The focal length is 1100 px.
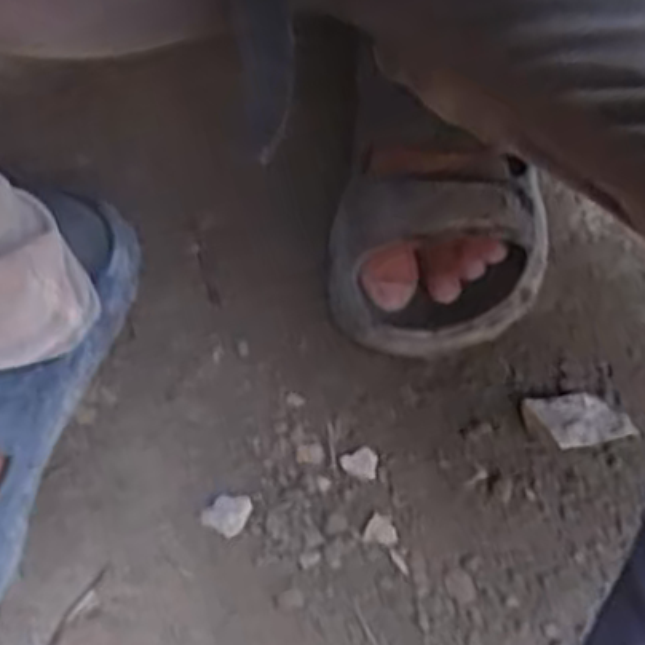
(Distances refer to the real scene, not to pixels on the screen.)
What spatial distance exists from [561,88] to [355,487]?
247mm

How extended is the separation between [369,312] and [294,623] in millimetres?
168

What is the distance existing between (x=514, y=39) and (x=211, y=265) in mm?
275

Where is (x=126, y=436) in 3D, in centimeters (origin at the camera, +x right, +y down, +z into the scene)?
(-10.3, 6.0, 57.8)

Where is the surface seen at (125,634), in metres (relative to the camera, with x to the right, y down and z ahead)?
(-0.095, 0.150, 0.524)

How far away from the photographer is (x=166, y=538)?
550 millimetres

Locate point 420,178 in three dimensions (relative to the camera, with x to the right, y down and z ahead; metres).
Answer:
(0.054, -0.079, 0.613)

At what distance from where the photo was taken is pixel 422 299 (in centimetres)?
61.3

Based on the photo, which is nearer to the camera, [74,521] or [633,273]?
[74,521]

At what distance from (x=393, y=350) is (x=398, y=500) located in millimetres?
81

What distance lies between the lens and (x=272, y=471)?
0.566 meters

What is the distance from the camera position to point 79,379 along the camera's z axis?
561 millimetres

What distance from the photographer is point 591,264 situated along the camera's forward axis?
2.160 ft

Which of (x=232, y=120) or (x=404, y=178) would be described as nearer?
(x=404, y=178)

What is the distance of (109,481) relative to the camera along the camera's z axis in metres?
0.564

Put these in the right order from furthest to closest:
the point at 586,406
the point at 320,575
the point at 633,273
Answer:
1. the point at 633,273
2. the point at 586,406
3. the point at 320,575

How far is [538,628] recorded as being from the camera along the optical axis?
535 millimetres

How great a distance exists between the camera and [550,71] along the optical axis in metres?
0.394

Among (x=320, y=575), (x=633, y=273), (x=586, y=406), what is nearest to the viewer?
(x=320, y=575)

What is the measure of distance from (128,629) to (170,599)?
0.080 ft

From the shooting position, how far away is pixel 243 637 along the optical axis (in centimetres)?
52.4

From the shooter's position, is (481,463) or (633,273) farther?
(633,273)

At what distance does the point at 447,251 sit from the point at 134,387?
0.187 meters
